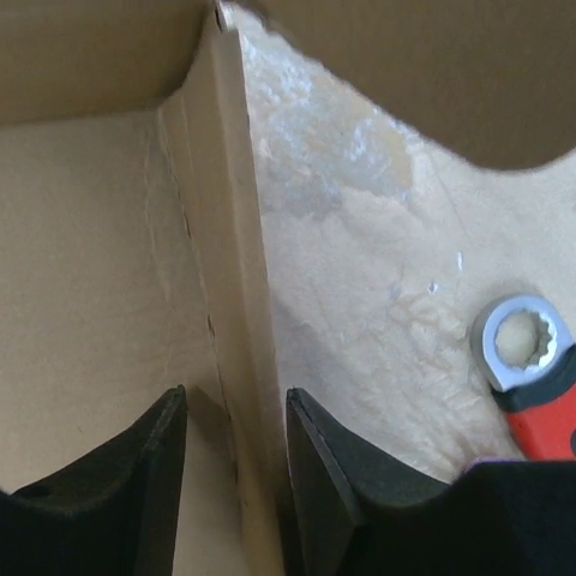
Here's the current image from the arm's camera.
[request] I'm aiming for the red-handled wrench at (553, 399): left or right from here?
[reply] Looks like right.
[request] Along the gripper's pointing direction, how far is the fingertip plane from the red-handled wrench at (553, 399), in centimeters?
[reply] The red-handled wrench at (553, 399): 1.1 cm.
